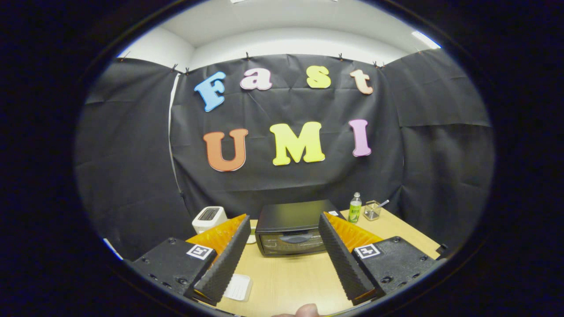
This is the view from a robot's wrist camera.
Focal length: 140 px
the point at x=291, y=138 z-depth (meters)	0.96
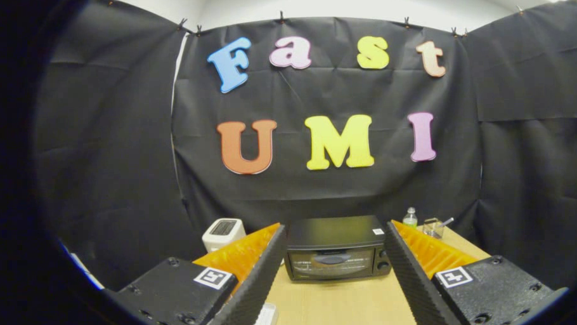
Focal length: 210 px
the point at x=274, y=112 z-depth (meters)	1.06
